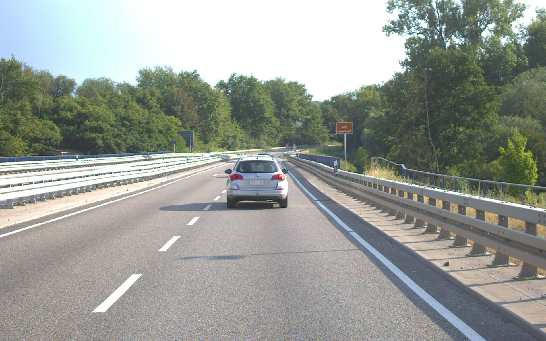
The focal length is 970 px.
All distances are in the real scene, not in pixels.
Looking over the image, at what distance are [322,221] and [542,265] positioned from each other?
1413cm

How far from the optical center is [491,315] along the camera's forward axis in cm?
982

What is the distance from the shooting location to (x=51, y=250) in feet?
54.9

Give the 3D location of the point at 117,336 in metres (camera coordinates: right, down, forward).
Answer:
(-1.39, 1.53, 8.81)

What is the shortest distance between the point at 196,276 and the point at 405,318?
4.05m

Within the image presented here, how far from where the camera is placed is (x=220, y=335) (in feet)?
29.0

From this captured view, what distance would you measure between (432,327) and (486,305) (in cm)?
114

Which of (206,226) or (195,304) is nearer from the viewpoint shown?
(195,304)

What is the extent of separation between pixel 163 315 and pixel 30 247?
26.2 ft

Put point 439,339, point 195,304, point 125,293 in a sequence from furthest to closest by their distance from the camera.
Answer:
point 125,293
point 195,304
point 439,339

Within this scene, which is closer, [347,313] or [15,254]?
[347,313]

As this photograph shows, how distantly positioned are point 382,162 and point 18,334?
4733cm

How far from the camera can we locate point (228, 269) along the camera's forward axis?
13876 mm

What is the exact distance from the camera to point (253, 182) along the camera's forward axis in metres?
27.0

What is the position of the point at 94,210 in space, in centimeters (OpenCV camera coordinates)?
(-518, 126, 2850)

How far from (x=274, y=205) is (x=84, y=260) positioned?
42.7 feet

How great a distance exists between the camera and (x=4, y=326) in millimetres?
9331

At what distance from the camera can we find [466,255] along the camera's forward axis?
14960 millimetres

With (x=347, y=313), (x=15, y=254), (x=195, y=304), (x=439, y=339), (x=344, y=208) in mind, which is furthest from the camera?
(x=344, y=208)

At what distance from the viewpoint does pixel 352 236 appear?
64.3ft

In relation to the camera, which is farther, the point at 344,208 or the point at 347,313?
the point at 344,208

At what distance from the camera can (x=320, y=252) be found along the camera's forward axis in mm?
16329

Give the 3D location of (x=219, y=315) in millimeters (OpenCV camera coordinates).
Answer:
(-529, 1516, 10006)
